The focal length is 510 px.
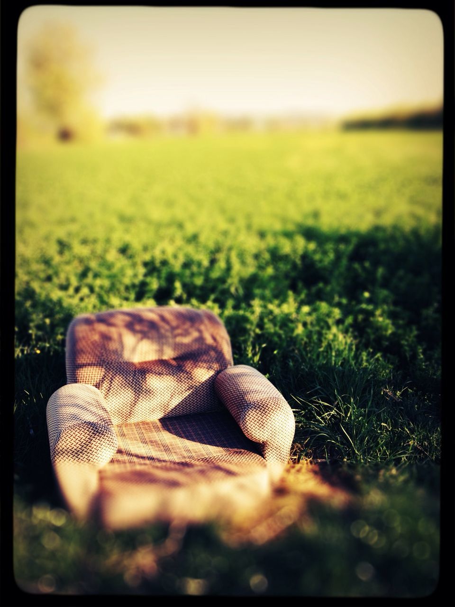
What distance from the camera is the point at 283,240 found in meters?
7.50

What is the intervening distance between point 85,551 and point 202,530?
400 mm

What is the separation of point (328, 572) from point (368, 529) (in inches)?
7.9

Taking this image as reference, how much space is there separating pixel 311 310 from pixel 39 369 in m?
2.66

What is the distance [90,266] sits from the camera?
668cm

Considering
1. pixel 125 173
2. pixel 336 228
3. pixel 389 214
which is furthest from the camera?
pixel 125 173

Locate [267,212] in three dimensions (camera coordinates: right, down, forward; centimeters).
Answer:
(76, -173, 973)

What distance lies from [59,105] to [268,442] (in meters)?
34.6

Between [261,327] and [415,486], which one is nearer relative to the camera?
[415,486]

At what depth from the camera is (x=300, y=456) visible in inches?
131

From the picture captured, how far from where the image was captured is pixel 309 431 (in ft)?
11.5

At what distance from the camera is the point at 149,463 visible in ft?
9.02

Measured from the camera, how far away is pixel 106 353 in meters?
3.28

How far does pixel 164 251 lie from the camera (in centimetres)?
709

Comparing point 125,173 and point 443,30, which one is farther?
point 125,173

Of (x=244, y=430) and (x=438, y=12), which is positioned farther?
(x=244, y=430)

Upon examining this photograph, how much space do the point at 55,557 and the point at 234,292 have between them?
13.7ft

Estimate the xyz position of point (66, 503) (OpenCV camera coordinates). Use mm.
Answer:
(-729, 907, 2309)

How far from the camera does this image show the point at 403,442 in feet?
11.0

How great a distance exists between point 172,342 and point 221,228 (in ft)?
17.0

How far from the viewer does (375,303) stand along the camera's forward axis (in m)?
5.52

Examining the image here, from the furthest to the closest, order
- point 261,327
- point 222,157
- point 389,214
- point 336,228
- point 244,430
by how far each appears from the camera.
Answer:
point 222,157, point 389,214, point 336,228, point 261,327, point 244,430

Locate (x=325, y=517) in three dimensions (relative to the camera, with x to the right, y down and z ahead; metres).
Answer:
(0.34, 0.75, 1.79)
